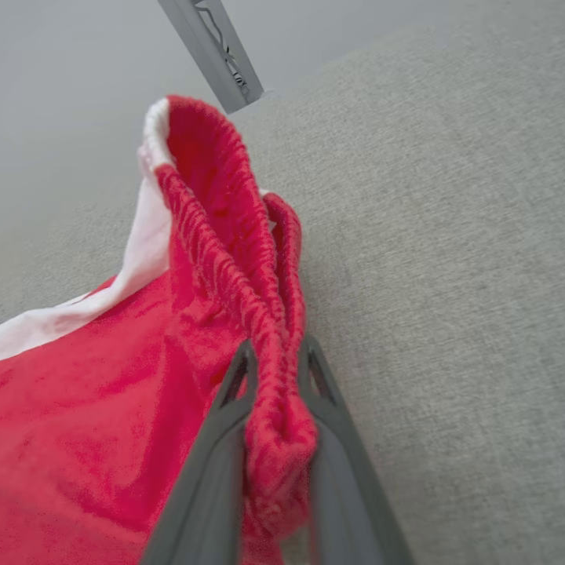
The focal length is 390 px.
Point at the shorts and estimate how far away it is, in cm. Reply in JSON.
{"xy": [68, 424], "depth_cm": 16.6}
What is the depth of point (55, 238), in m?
0.321
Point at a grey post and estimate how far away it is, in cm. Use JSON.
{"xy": [209, 48], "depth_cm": 52.1}
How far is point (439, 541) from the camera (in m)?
0.104
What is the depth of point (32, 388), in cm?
19.4
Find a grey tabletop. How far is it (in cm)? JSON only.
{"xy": [556, 273], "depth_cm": 12.7}
